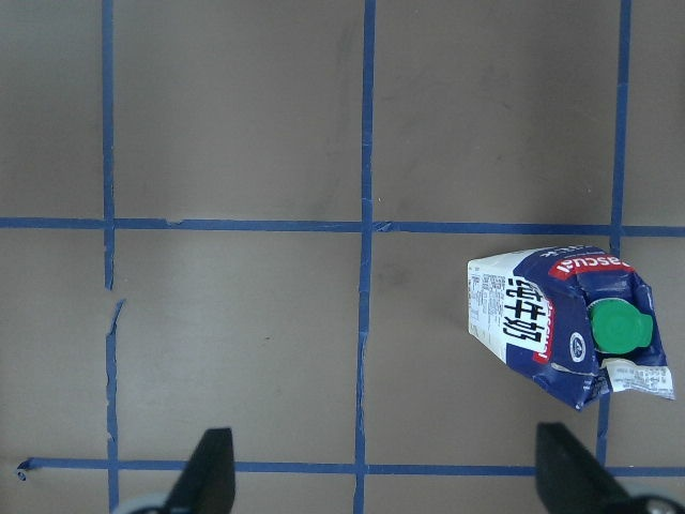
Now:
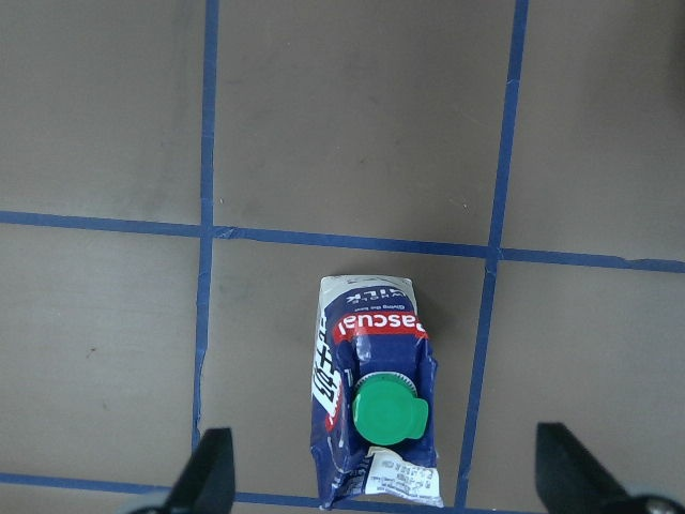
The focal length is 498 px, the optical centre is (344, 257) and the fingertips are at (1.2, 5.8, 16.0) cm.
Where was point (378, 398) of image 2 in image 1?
[611, 316]
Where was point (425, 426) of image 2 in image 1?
[651, 335]
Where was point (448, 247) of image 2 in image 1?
[577, 228]
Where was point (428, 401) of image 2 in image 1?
[651, 315]
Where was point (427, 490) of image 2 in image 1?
[664, 384]
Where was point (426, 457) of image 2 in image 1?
[657, 359]
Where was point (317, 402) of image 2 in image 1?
[516, 347]
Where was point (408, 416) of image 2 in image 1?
[638, 328]
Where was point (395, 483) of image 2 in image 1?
[636, 381]
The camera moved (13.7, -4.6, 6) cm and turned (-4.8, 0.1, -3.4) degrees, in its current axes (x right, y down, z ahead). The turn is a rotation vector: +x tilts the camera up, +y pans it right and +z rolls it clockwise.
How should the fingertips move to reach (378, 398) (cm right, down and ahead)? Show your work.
In image 1: (611, 316)
Lens distortion: small
Without the rotation = (611, 316) rotated by (4.8, -0.1, 3.4) degrees = (605, 290)
Disparity in x = 605 - 378 = 227 px
Pixels from centre = 605 - 344 = 261 px
Depth = (focal length * move right - pixels from centre * move ahead) / disparity = (498 * 13.7 - 261 * 6) / 227 = (6822.6 - 1566) / 227 = 5256.6 / 227 = 23.2 cm
Right of the camera = (x - centre x) * depth / focal length = (378 - 344) * 23.2 / 498 = 1.6 cm
Down from the camera = (y - centre y) * depth / focal length = (398 - 257) * 23.2 / 498 = 6.6 cm
Offset = (right, down, depth) - fingertips = (1.6, 6.6, 23.2) - (1.2, 5.8, 16.0) = (0.4, 0.8, 7.2) cm
Would closing now pinch that exact spot? no
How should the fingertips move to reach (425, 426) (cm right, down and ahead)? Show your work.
In image 1: (651, 335)
Lens distortion: small
Without the rotation = (651, 335) rotated by (4.8, -0.1, 3.4) degrees = (643, 310)
Disparity in x = 643 - 425 = 218 px
Pixels from centre = 643 - 344 = 299 px
Depth = (focal length * move right - pixels from centre * move ahead) / disparity = (498 * 13.7 - 299 * 6) / 218 = (6822.6 - 1794) / 218 = 5028.6 / 218 = 23.1 cm
Right of the camera = (x - centre x) * depth / focal length = (425 - 344) * 23.1 / 498 = 3.8 cm
Down from the camera = (y - centre y) * depth / focal length = (426 - 257) * 23.1 / 498 = 7.8 cm
Offset = (right, down, depth) - fingertips = (3.8, 7.8, 23.1) - (1.2, 5.8, 16.0) = (2.6, 2.0, 7.1) cm
Would closing now pinch that exact spot? no
